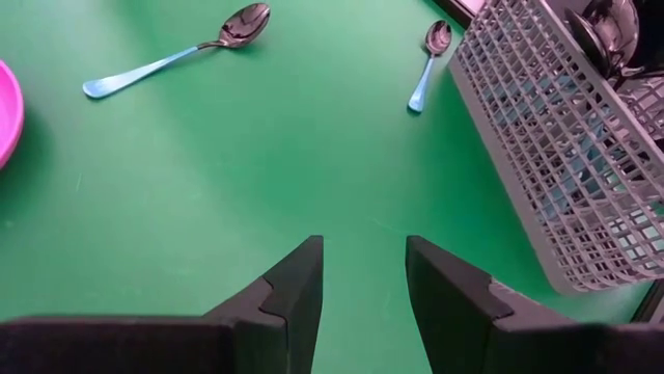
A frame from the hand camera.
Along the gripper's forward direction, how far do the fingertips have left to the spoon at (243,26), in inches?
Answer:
approximately 11.8 in
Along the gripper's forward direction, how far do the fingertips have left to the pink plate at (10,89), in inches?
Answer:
approximately 6.6 in
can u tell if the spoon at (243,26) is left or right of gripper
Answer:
left
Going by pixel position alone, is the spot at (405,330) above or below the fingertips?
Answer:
below
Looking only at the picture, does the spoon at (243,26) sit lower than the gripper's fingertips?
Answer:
no
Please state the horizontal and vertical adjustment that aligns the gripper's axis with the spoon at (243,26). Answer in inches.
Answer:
left: 4.3 in, then up: 3.6 in
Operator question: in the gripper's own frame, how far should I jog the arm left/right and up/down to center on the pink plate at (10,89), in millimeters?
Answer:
left: 257 mm, then up: 37 mm
